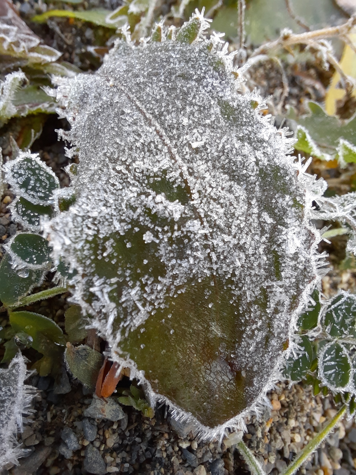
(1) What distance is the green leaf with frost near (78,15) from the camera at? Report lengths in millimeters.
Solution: 117 millimeters.
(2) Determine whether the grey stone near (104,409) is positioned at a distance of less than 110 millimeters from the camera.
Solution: Yes.
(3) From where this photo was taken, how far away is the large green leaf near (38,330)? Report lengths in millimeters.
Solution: 92 millimeters.
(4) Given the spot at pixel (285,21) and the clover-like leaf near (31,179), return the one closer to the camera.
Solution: The clover-like leaf near (31,179).
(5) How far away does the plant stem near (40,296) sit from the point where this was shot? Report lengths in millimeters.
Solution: 91 millimeters.
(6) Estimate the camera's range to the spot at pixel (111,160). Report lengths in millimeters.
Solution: 78 millimeters.
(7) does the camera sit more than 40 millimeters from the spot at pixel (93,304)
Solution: Yes.
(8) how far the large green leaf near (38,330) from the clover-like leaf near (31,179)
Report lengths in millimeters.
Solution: 28 millimeters.
